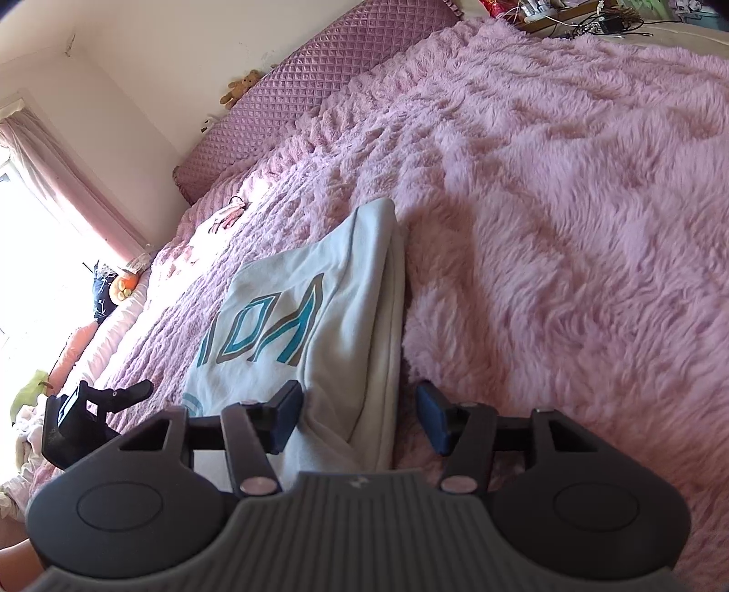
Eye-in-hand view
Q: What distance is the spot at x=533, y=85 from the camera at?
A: Approximately 30 centimetres
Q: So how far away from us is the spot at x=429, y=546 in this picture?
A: Approximately 4 centimetres
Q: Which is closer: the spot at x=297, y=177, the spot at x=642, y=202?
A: The spot at x=642, y=202
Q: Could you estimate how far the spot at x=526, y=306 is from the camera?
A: Approximately 14 centimetres
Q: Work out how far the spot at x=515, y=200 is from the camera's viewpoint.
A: Approximately 20 centimetres
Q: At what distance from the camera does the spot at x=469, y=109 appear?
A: Approximately 42 centimetres
